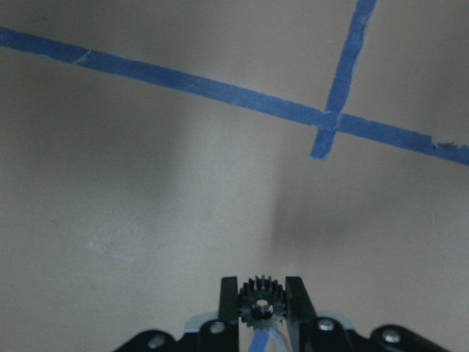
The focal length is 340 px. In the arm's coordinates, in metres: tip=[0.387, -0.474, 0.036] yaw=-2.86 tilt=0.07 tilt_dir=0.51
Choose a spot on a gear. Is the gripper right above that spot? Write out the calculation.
Gear: at (262, 307)
Going straight down, the gripper lands at: (261, 298)
Offset right in the picture ≈ 0.001 m
Offset up in the picture ≈ 0.000 m
Picture right, in the arm's axes = (cos(yaw), sin(yaw)) = (cos(-2.86), sin(-2.86)) = (-0.961, -0.278)
Picture up, in the arm's axes = (-sin(yaw), cos(yaw)) = (0.278, -0.961)
Move = offset right × picture right + offset up × picture up = 0.001 × (-0.961, -0.278) + 0.000 × (0.278, -0.961) = (-0.001, 0.000) m
Target = tip + move = (0.387, -0.474) + (-0.001, 0.000) = (0.386, -0.474) m
Distance to move = √((-0.001)² + 0.000²) = 0.001 m
Lined up (within 0.02 m)? 0.001 < 0.02, so yes
